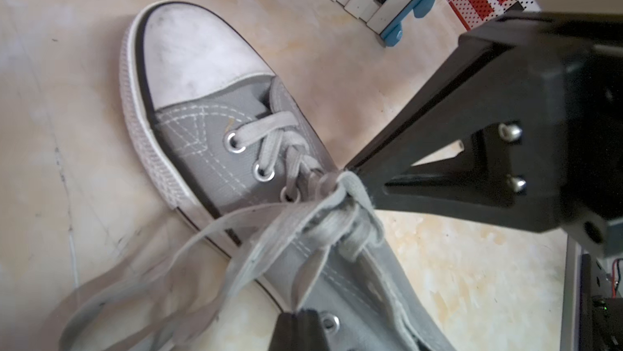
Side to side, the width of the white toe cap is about 4.9 centimeters.
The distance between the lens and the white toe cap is 12.2 centimeters.
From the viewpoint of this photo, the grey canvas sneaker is 11.5 centimeters away.
